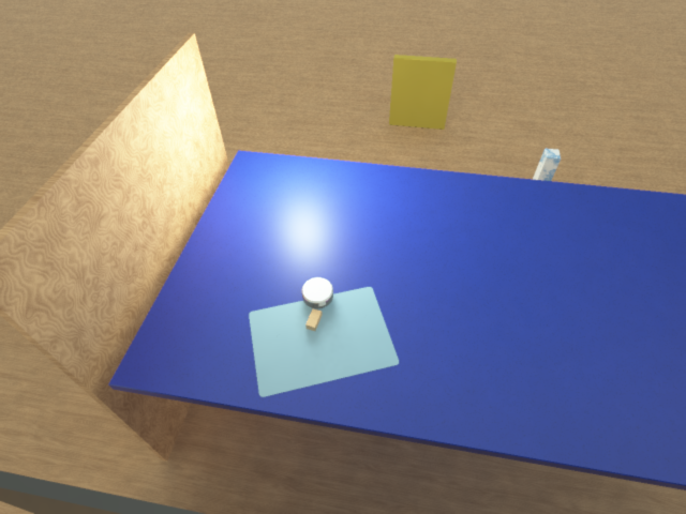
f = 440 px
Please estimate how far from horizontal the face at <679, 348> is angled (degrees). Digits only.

0

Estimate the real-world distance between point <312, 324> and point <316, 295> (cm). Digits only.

9

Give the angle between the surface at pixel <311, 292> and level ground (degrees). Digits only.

1

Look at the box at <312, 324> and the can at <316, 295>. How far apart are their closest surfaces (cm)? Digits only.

1

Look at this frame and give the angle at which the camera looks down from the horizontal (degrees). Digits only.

49

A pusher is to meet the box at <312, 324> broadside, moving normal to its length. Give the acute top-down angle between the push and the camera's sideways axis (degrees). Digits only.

18

